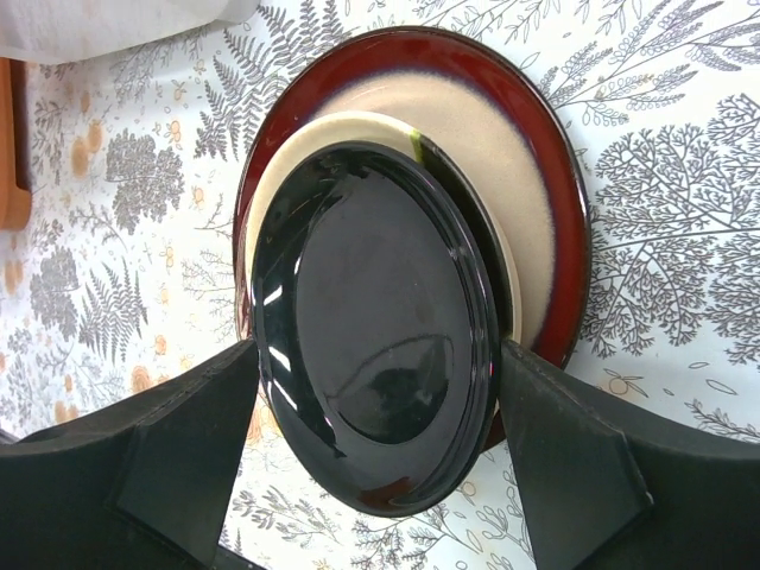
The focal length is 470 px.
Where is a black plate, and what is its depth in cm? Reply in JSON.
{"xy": [375, 327], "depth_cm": 18.8}
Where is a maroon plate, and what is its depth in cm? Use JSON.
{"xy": [412, 48], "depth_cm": 20.5}
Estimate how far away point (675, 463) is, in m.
0.058
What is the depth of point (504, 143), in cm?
19.1
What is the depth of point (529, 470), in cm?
11.6
